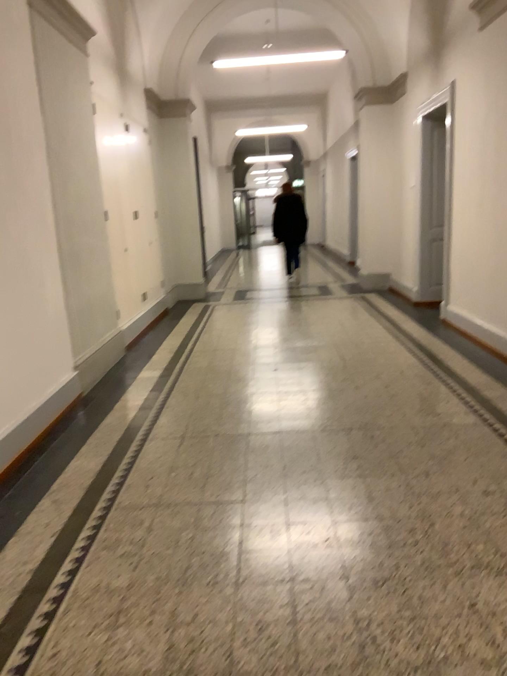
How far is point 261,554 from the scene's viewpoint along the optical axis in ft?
7.27

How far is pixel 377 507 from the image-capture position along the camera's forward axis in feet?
8.26

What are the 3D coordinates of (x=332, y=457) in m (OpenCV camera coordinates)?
(0.43, 0.68, 3.04)

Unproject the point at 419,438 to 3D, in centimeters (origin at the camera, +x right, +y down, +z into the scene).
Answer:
(96, 62, 321)

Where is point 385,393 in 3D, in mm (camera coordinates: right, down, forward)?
(943, 445, 3980)

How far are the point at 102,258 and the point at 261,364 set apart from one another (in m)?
1.69

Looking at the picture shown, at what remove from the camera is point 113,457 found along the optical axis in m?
3.19

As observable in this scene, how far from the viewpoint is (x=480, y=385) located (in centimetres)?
401

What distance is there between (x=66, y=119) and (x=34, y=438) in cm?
243

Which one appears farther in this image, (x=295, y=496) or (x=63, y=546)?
(x=295, y=496)

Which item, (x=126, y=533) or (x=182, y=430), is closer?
(x=126, y=533)

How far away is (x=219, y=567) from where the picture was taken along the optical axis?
2148 mm

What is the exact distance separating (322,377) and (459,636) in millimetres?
2753

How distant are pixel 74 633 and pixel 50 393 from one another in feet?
7.13

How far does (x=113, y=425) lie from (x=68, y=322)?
1.11 meters

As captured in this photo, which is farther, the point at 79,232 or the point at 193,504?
the point at 79,232

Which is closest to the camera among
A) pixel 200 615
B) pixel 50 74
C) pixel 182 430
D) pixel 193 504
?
pixel 200 615

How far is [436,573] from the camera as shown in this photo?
204 centimetres

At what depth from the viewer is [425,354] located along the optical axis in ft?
15.9

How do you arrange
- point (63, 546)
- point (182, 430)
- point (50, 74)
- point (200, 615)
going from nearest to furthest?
point (200, 615) < point (63, 546) < point (182, 430) < point (50, 74)

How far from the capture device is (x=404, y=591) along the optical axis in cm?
196

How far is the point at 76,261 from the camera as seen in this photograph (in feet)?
14.8

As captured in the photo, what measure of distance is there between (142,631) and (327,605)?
24.5 inches
